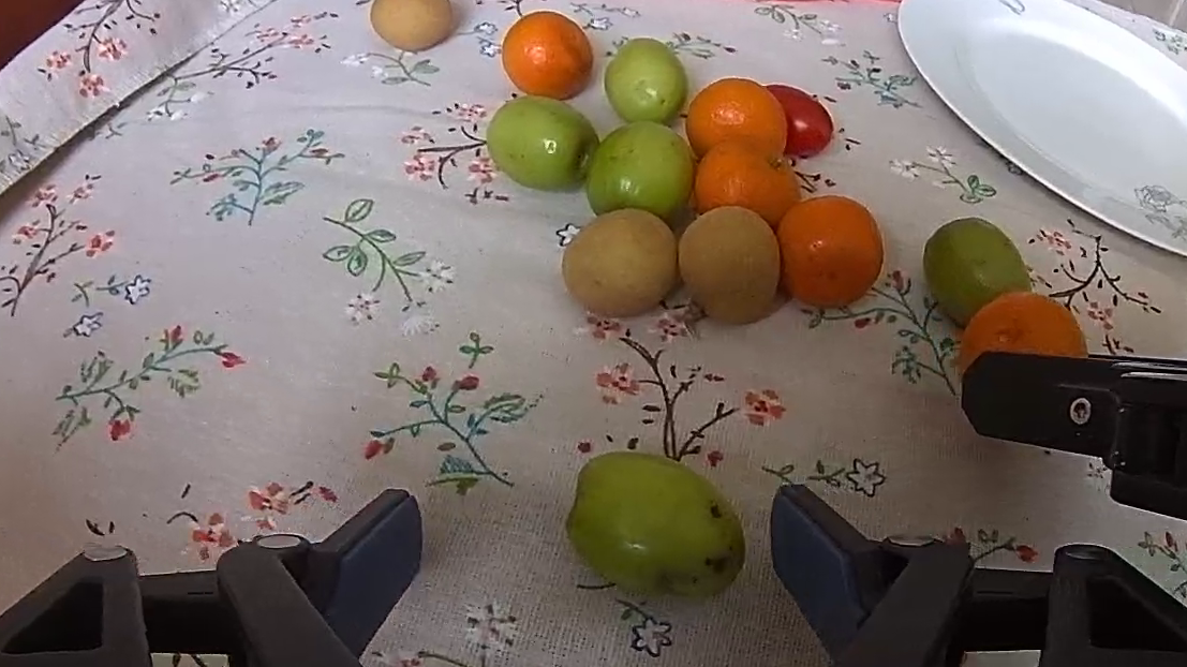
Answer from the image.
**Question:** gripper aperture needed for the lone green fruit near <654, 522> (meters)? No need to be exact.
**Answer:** 0.04m wide.

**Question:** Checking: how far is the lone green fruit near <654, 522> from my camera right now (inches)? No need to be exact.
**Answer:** It's about 6in away.

